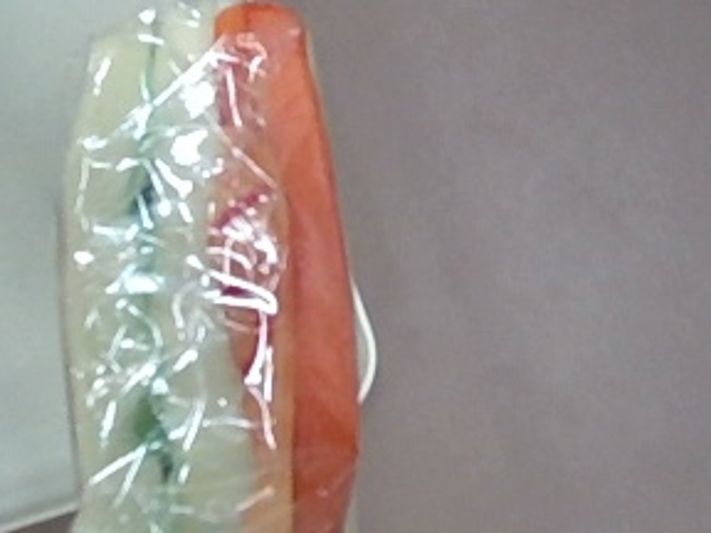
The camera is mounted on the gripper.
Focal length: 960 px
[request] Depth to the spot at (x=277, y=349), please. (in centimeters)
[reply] 14.4 centimeters
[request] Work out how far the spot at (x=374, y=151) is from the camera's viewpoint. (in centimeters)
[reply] 41.8 centimeters
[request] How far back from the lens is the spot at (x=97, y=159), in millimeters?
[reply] 142 millimeters
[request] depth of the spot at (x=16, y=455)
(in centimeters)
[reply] 43.2 centimeters
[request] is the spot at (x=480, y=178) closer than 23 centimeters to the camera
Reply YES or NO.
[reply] NO
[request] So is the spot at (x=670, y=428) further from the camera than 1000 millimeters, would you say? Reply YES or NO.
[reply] NO
